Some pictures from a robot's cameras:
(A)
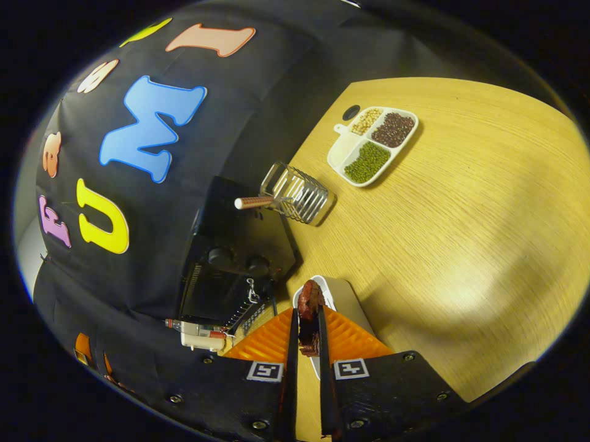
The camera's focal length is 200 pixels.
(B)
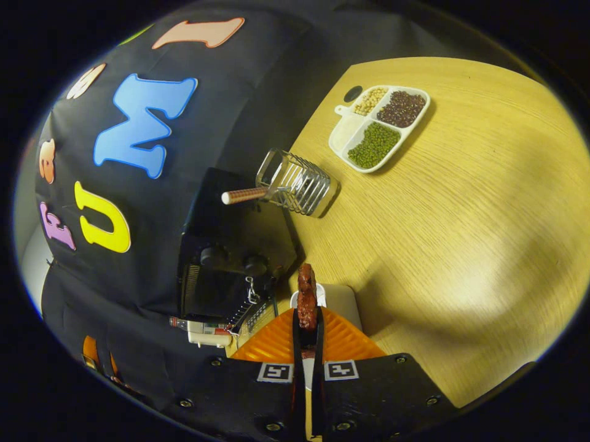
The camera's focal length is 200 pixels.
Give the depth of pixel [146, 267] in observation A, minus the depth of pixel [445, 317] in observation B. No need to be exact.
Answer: 51 centimetres
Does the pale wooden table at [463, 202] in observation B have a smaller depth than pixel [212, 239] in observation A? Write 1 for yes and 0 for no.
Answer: 1
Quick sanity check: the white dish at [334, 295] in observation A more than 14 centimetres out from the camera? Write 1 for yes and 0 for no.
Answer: 1
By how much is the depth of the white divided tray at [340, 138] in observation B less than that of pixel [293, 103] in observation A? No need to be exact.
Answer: 16 centimetres
